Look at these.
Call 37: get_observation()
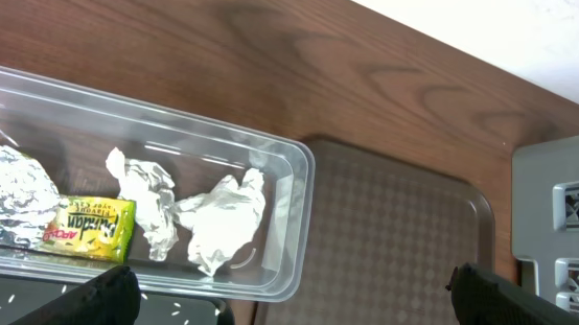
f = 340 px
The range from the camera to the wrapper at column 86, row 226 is 306 mm.
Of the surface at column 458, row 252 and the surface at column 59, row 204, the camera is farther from the surface at column 458, row 252.
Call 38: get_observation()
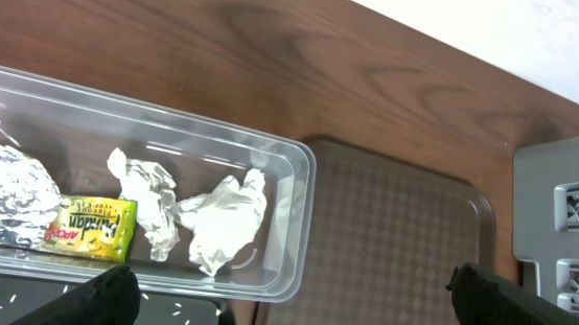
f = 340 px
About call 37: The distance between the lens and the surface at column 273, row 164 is 345 mm.
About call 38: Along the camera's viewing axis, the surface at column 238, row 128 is 279 mm out.
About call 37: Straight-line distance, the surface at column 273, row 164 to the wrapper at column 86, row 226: 180 mm.
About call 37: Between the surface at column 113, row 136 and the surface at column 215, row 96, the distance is 114 mm.
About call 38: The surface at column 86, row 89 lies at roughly 249 mm from the camera.
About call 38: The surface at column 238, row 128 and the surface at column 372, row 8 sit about 325 mm from each other.
